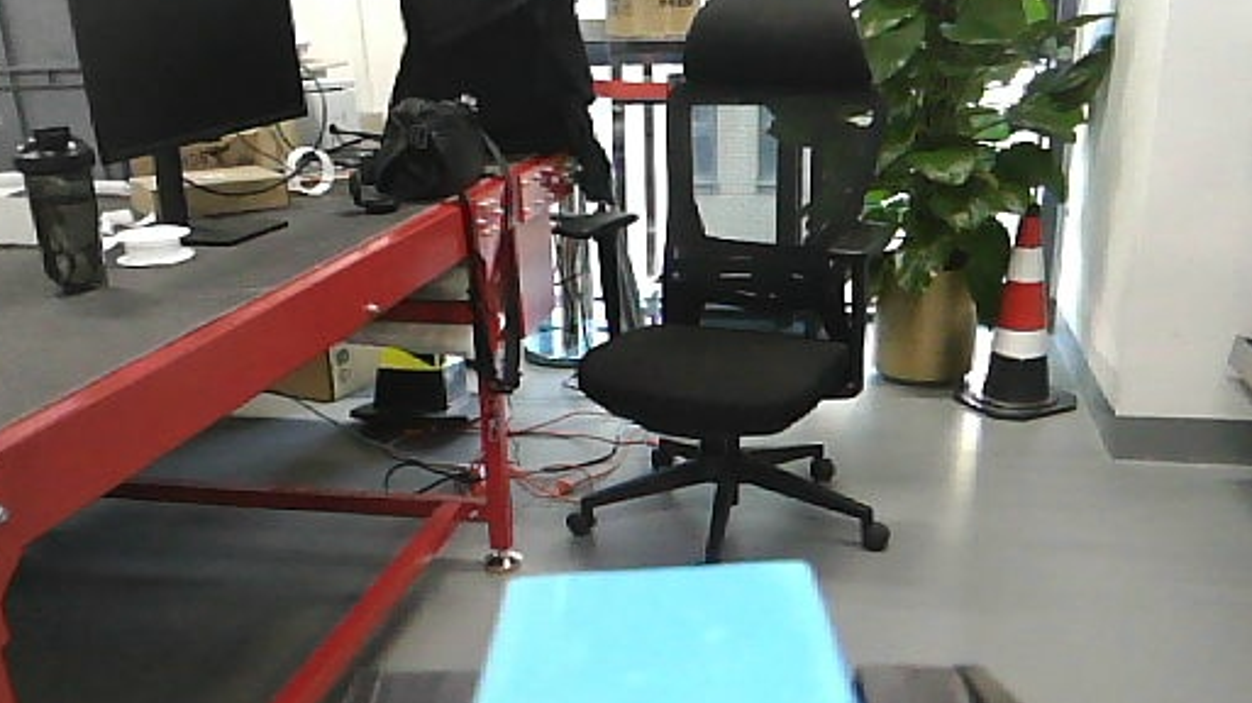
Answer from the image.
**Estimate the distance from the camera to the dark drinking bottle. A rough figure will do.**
The dark drinking bottle sits about 1.5 metres away.

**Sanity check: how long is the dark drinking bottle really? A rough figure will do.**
0.2 metres.

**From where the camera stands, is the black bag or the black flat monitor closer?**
The black flat monitor is nearer the lens.

